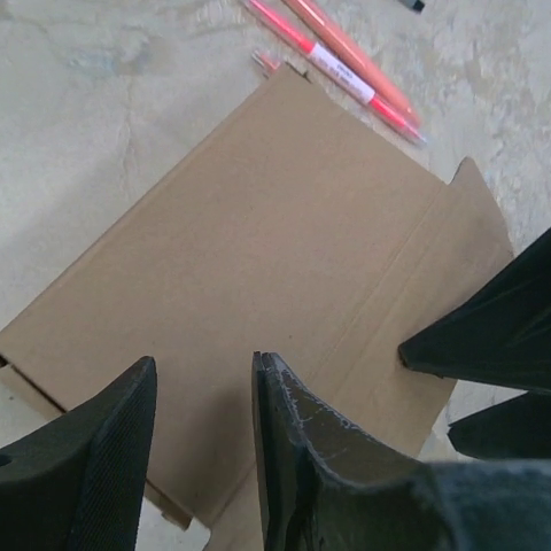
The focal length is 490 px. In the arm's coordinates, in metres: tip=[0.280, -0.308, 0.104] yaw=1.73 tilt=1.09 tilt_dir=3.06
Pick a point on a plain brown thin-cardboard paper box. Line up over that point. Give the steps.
Plain brown thin-cardboard paper box: pixel (299, 247)
Going straight down, the gripper lands at: (182, 362)
Gap right in the picture ≈ 0.046 m
Gap up in the picture ≈ 0.046 m
Picture right, in the arm's axes = (cos(yaw), sin(yaw)) = (cos(1.73), sin(1.73)) = (-0.159, 0.987)
Picture up, in the arm's axes = (-sin(yaw), cos(yaw)) = (-0.987, -0.159)
Move = gap right · picture right + gap up · picture up = 0.046 · (-0.159, 0.987) + 0.046 · (-0.987, -0.159) = (-0.053, 0.038) m
Goal = tip + move = (0.280, -0.308) + (-0.053, 0.038) = (0.227, -0.270) m
Distance to move = √((-0.053)² + 0.038²) = 0.065 m
Lined up before the move (within 0.02 m)? 0.065 ≥ 0.02, so no
